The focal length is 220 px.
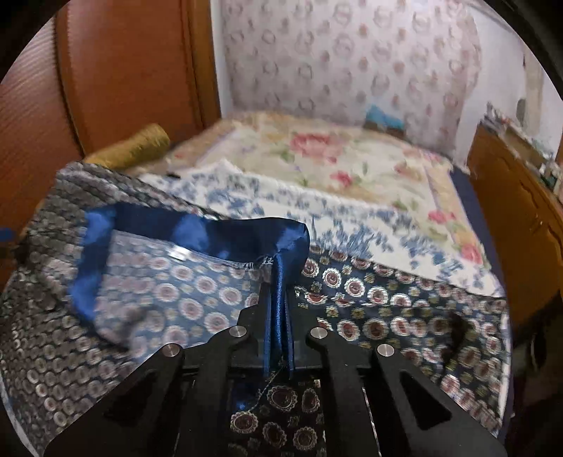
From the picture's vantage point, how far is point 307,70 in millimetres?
1419

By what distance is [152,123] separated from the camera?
81.7 centimetres

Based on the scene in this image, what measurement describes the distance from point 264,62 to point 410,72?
123.2 centimetres

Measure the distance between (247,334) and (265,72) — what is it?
2073 millimetres

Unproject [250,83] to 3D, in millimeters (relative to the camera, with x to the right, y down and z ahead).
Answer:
(-236, -1396, 1653)

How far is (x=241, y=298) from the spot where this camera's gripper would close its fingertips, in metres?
0.03

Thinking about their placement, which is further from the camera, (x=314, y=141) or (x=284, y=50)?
(x=284, y=50)

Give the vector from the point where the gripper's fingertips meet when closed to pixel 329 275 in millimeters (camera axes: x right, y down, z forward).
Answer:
(38, -6, 23)

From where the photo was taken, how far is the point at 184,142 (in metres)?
0.90

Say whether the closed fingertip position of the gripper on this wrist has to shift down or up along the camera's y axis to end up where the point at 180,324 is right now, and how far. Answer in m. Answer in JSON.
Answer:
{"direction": "down", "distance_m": 0.025}

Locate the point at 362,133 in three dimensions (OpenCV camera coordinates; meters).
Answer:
(0.491, -0.565, 1.065)

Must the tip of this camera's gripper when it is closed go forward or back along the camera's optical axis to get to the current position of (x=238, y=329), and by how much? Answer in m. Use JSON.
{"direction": "back", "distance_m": 0.055}

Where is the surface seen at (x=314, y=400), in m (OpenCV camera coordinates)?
(0.022, 0.095, 0.095)

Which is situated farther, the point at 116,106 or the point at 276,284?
the point at 116,106

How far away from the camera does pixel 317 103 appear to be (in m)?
1.61

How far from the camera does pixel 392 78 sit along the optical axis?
1196 millimetres

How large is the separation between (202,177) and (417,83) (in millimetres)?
1731

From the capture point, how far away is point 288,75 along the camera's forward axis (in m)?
1.50

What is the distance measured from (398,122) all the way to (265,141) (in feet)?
3.92

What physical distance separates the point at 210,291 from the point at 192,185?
171mm

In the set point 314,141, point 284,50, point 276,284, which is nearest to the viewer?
point 276,284

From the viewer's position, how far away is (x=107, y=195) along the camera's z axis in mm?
196

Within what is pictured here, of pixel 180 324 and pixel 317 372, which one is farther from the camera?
pixel 180 324

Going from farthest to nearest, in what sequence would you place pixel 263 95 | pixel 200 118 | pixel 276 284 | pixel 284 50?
1. pixel 263 95
2. pixel 284 50
3. pixel 200 118
4. pixel 276 284

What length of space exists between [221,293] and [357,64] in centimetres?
188.6

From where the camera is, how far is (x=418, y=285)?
0.14 meters

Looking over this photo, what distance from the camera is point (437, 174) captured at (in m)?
0.80
